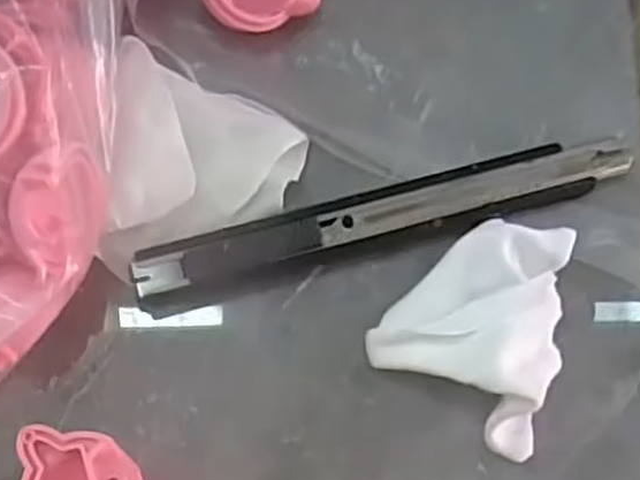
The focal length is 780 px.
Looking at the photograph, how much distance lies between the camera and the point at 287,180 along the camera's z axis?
0.686 ft

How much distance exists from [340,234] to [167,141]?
51 mm

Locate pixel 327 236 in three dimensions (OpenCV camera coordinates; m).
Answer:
(0.001, 0.000, 0.206)

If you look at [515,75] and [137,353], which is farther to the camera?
[515,75]

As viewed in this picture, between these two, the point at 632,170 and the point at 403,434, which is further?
the point at 632,170

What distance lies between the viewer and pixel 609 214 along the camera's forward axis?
22.6 cm

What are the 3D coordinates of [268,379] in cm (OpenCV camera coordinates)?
(-1.4, 3.7, 20.2)

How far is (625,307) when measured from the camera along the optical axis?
0.22 m

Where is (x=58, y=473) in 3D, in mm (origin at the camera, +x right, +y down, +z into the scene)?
(-64, 57, 180)

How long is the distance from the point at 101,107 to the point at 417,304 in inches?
3.73

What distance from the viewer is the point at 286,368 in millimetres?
204

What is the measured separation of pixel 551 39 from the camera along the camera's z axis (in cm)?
24.2

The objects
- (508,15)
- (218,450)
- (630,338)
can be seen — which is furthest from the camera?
(508,15)

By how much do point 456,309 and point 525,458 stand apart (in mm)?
43

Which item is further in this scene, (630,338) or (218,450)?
(630,338)

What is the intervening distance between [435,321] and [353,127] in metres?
0.06

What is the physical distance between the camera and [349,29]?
0.767ft

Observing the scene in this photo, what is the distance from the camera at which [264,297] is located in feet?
0.68

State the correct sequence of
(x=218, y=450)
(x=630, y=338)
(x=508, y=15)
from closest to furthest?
(x=218, y=450) < (x=630, y=338) < (x=508, y=15)

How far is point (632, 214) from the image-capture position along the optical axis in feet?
0.74

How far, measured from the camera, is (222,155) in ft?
0.69

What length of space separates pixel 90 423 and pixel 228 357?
0.130ft

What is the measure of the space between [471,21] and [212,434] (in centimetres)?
13.7
